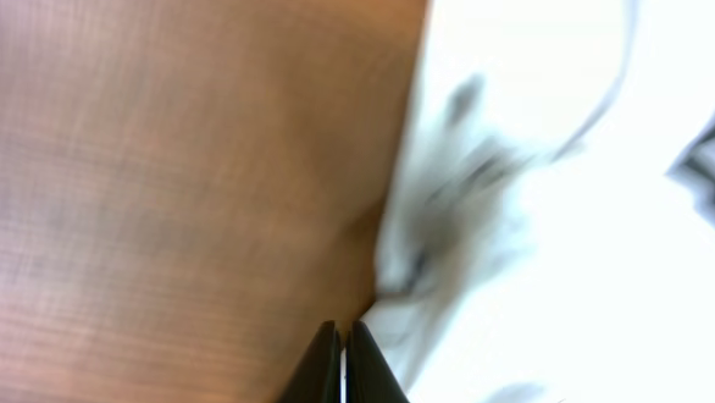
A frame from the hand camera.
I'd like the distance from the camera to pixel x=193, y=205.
around 12.6 cm
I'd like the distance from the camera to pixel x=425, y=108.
around 13.4 cm
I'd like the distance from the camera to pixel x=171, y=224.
around 12.5 cm
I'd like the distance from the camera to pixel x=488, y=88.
around 13.5 cm
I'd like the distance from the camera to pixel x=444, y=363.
around 16.3 cm
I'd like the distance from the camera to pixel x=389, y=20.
around 12.6 cm
